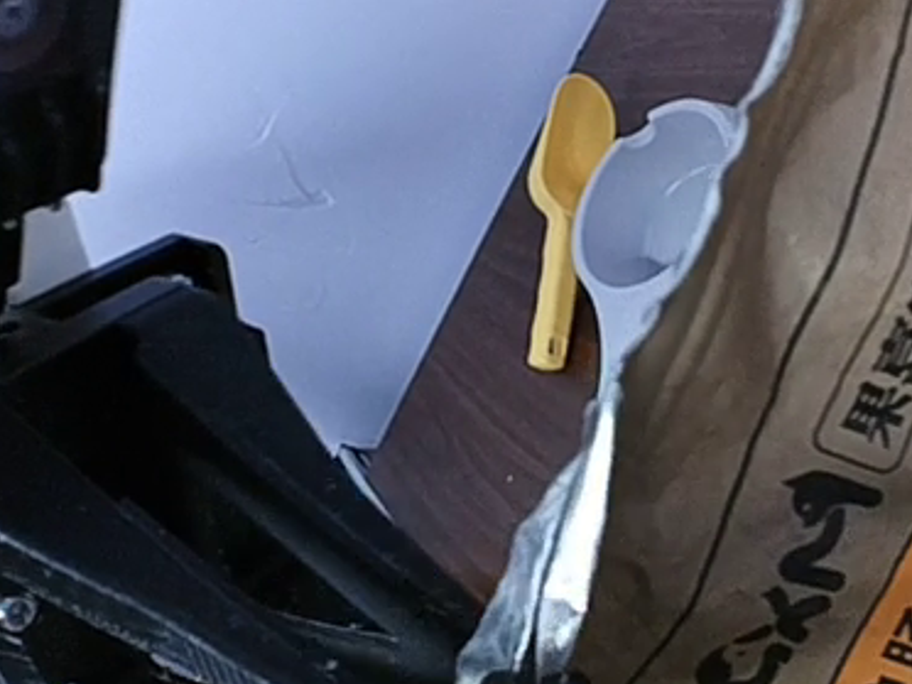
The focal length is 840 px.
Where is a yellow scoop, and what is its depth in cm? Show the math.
Pixel: (579, 123)
Edge pixels: (527, 359), (588, 77)
Size in the image = √((588 - 527)² + (359 - 77)²) = 289 px
True size ≈ 22.7 cm
Depth = focal length · true size / size in the image = 840 · 22.7 / 289 = 66.0 cm
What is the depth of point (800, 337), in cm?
10.3
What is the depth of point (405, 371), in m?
0.793
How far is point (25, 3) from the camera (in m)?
0.092
